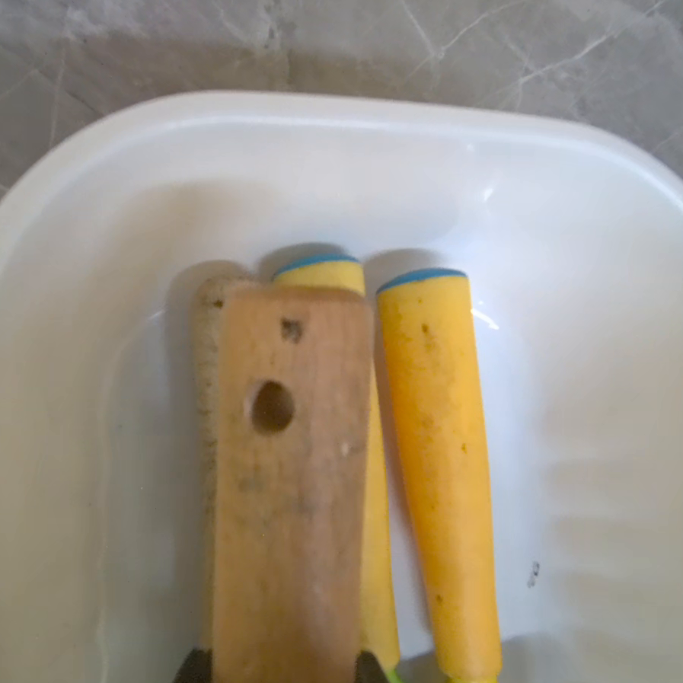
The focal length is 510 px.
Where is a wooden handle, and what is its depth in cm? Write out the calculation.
Position in the image: (295, 333)
Edges: (214, 571), (359, 577)
Size in pixels = √((359 - 214)² + (577 - 571)²) = 145 px
Actual size ≈ 2.2 cm
Distance from the camera = focal length · actual size / size in pixels = 510 · 2.2 / 145 = 7.7 cm
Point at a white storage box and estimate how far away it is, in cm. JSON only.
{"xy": [671, 657], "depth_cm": 13.0}
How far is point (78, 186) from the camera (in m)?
0.084
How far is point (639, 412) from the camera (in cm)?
13.5
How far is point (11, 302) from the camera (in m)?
0.082
